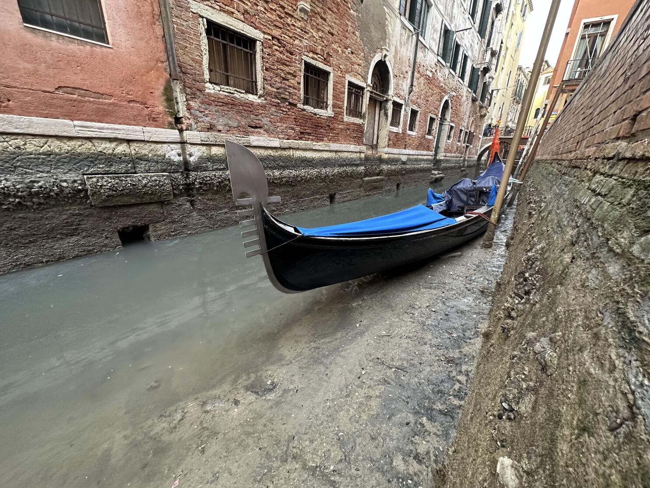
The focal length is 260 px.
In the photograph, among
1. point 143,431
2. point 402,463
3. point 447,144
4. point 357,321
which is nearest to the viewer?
point 402,463

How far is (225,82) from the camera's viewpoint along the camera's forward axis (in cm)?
429

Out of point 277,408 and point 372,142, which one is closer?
point 277,408

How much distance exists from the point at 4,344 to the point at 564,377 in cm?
357

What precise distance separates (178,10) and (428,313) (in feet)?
16.2

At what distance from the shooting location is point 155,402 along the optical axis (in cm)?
178

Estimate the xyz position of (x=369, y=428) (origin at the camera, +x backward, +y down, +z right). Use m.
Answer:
(-1.51, 1.08, 0.26)

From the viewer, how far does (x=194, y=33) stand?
3.67 metres

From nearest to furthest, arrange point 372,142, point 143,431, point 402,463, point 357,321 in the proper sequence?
point 402,463
point 143,431
point 357,321
point 372,142

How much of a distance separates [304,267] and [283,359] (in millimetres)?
825

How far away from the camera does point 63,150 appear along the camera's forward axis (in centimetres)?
289

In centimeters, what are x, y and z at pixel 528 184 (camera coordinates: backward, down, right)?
(-500, -114, 392)

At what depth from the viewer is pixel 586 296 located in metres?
0.76

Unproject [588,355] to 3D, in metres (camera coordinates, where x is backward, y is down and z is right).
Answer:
(-0.63, 0.27, 0.64)

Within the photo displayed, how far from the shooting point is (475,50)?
13414 mm

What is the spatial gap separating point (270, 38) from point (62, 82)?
3196mm

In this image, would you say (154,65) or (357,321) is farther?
(154,65)

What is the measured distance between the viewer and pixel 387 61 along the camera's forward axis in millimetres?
7566

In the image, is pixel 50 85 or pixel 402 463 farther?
pixel 50 85

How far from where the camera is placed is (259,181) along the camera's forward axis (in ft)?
6.76

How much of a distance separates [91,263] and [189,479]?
118 inches

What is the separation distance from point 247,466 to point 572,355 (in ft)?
5.05

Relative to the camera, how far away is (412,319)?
2.45 meters
